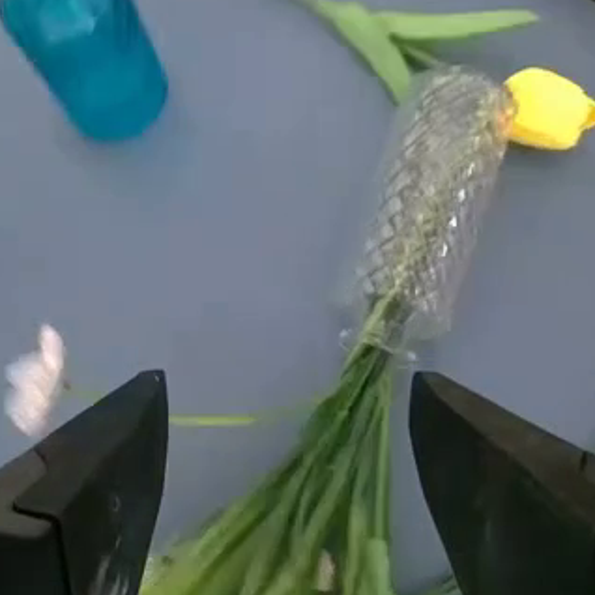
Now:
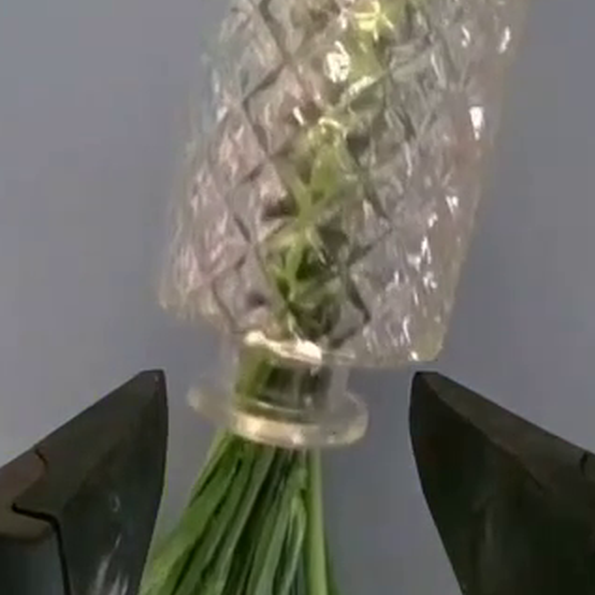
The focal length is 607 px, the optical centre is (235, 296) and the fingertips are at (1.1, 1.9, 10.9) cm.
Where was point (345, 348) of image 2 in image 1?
[406, 326]
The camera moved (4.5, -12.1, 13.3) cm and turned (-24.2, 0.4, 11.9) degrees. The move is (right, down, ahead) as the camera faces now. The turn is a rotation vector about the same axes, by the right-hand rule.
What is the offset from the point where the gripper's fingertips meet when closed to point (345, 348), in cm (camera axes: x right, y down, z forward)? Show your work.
Same point in image 1: (406, 326)
Lens distortion: small
Corrected for the turn = (406, 326) rotated by (24.2, -0.4, -11.9) degrees = (390, 20)
Shift in y = 20 − 348 = -328 px
Pixels from centre = 20 − 296 = -276 px
Depth = (focal length × move down − pixels from centre × move ahead) ÷ shift = (607 × (-12.1) − (-276) × 13.3) ÷ (-328) = (-7344.7 − (-3670.8)) ÷ (-328) = -3673.9 ÷ (-328) = 11.2 cm
Right of the camera = (x − centre x) × depth ÷ focal length = (345 − 235) × 11.2 ÷ 607 = 2.0 cm
Down from the camera = (y − centre y) × depth ÷ focal length = (348 − 296) × 11.2 ÷ 607 = 1.0 cm
From the fingertips = (right, down, depth) − fingertips = (2.0, 1.0, 11.2) − (1.1, 1.9, 10.9) = (0.9, -0.9, 0.3) cm
Between the fingers? maybe
